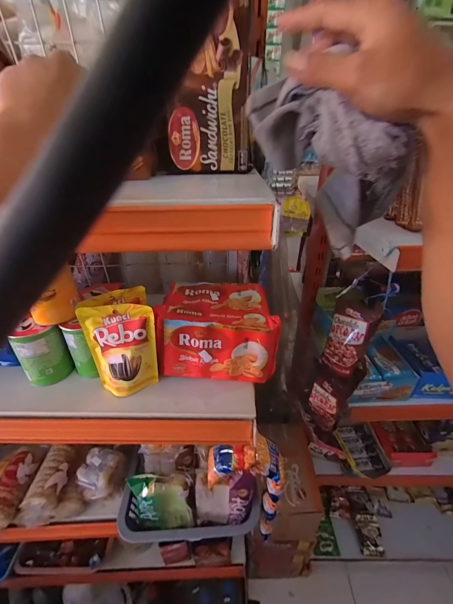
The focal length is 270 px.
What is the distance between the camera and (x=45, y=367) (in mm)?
408

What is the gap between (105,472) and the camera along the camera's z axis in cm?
54.5

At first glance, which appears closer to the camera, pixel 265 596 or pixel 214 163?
pixel 214 163

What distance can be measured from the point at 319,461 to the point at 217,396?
69.3 centimetres

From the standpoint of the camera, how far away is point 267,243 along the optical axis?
0.727 ft

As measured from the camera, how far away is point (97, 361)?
15.54 inches

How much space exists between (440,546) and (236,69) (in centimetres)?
166.4

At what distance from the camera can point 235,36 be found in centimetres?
29.6

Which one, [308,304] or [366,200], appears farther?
[308,304]

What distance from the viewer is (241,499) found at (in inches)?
19.79

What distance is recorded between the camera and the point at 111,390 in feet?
1.344

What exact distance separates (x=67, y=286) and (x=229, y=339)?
0.256 meters

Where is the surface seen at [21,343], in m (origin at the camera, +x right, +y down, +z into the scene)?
(-0.289, 0.058, 0.379)

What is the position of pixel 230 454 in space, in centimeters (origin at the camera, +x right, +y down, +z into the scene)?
(0.7, 24.3, 43.0)

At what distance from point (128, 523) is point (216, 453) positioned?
0.243m

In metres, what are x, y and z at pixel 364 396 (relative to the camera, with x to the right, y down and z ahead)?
(0.331, 0.228, 0.648)

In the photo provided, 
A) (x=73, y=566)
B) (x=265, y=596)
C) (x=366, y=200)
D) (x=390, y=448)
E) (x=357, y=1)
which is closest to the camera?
(x=357, y=1)

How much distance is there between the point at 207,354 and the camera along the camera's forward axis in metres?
0.413

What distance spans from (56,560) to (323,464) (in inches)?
31.04

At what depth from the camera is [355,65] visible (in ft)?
0.580

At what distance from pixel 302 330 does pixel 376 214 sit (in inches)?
26.01

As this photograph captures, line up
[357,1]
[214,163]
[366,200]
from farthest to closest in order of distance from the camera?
1. [214,163]
2. [366,200]
3. [357,1]

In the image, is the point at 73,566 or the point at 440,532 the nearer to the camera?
the point at 73,566
